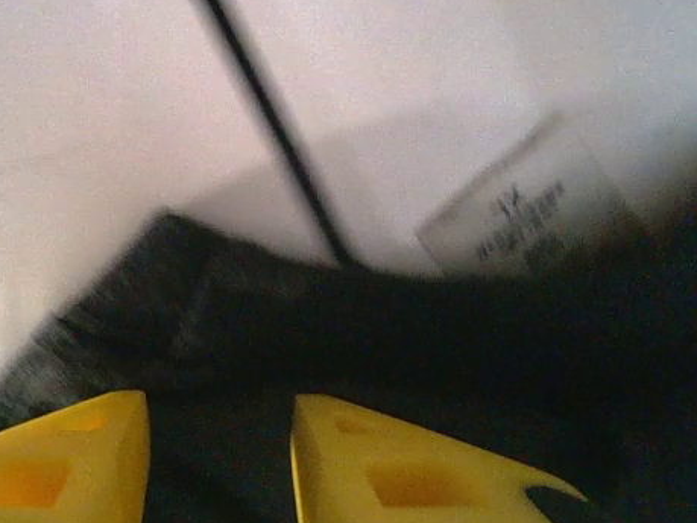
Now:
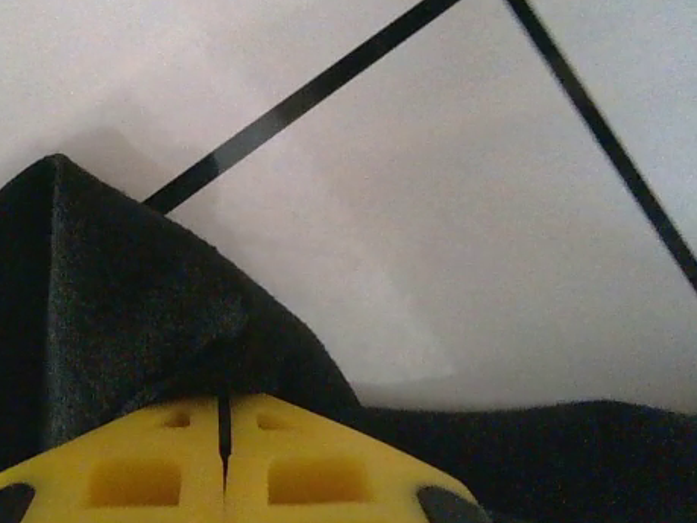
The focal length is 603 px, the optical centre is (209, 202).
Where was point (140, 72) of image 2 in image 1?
out of view
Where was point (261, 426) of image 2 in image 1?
on the gripper
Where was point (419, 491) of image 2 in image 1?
on the gripper
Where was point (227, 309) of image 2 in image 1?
moved
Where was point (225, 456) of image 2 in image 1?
on the gripper
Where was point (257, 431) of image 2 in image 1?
on the gripper
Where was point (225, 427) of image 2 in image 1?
on the gripper
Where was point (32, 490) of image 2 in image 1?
on the gripper
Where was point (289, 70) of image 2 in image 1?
out of view
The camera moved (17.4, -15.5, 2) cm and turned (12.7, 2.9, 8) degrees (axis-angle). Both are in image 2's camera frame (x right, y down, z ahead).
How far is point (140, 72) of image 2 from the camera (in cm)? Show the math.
Match in image 1: out of view, so can't triangulate
Estimated depth: about 9.8 cm
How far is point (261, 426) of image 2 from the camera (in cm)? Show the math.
Match in image 1: it moves with the camera, so can't triangulate
Estimated depth: about 7.8 cm
